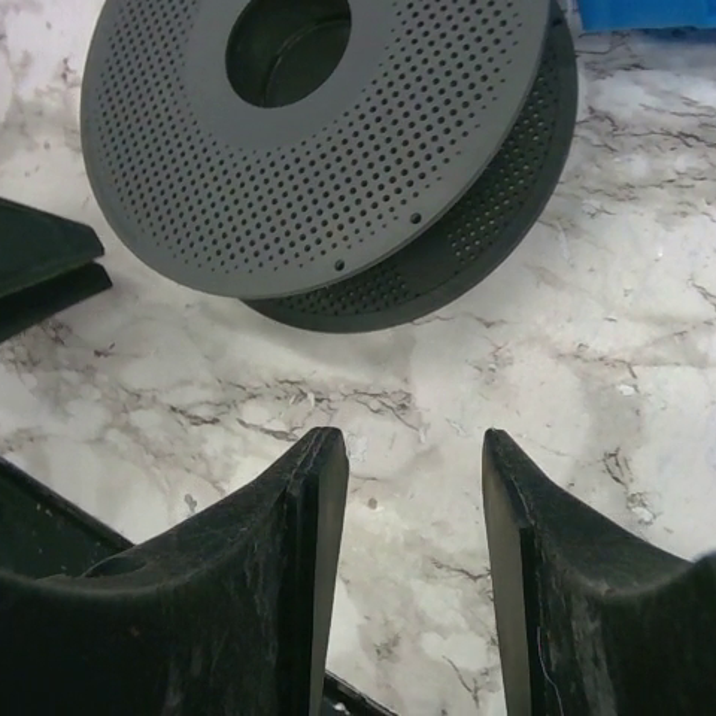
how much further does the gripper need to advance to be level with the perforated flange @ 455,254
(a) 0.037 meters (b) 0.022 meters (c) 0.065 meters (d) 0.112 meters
(d)
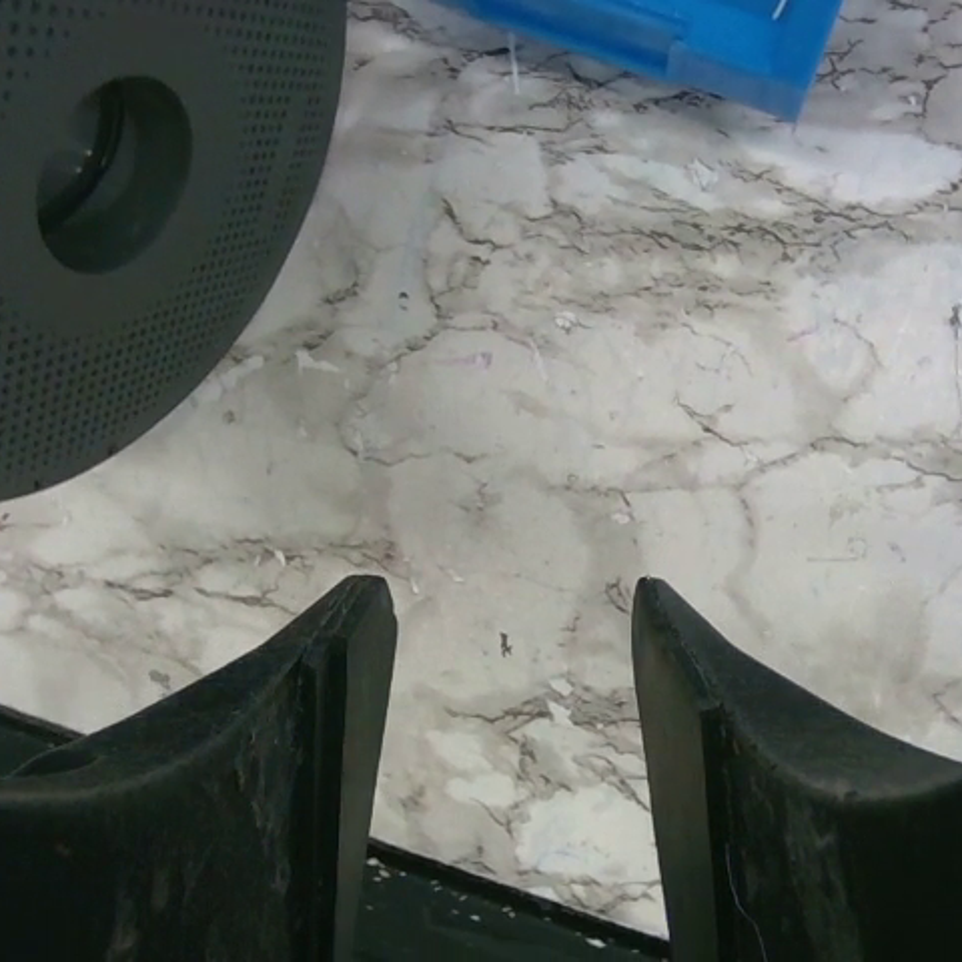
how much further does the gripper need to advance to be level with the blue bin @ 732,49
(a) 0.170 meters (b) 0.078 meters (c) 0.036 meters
(a)
